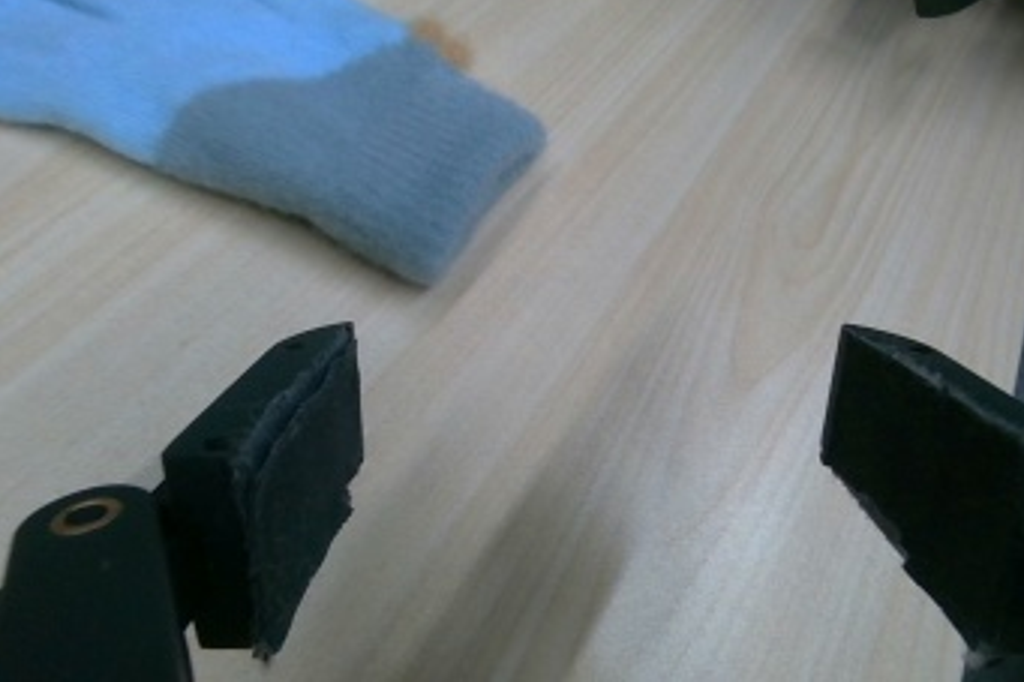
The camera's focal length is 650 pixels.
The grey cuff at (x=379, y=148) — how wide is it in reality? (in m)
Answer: 0.061 meters wide.
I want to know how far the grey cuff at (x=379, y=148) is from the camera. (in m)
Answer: Around 0.143 meters.
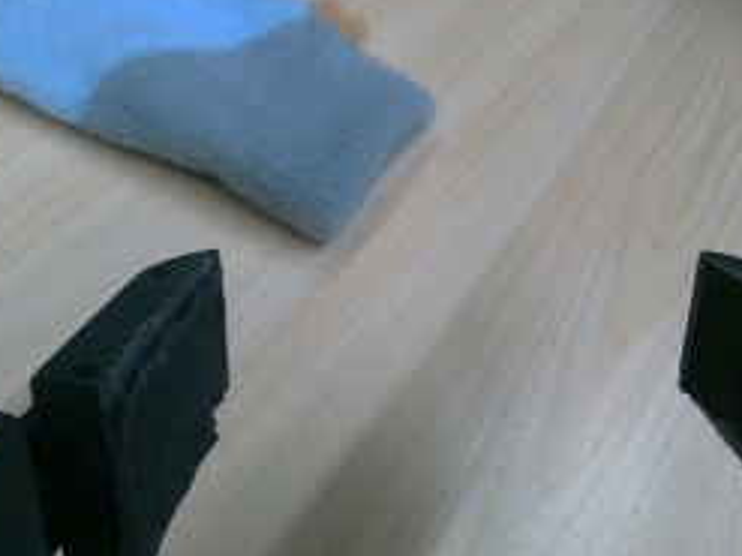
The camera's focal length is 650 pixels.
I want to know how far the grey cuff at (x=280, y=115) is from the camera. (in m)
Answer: Around 0.155 meters.
